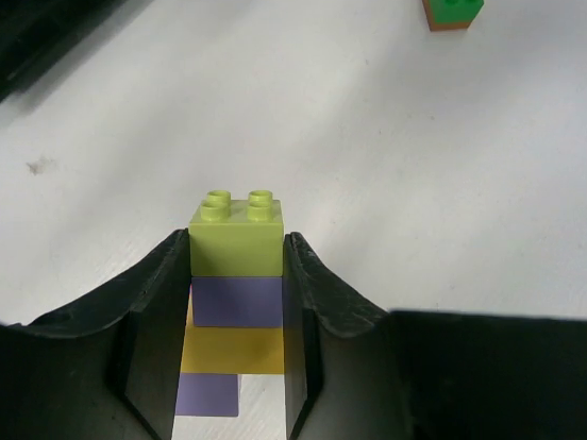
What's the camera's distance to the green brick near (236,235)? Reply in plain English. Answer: The depth at the green brick near (236,235) is 0.14 meters.
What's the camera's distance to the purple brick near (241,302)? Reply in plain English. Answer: The depth at the purple brick near (241,302) is 0.14 meters.
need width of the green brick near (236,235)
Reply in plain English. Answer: In reality, the green brick near (236,235) is 0.03 meters wide.
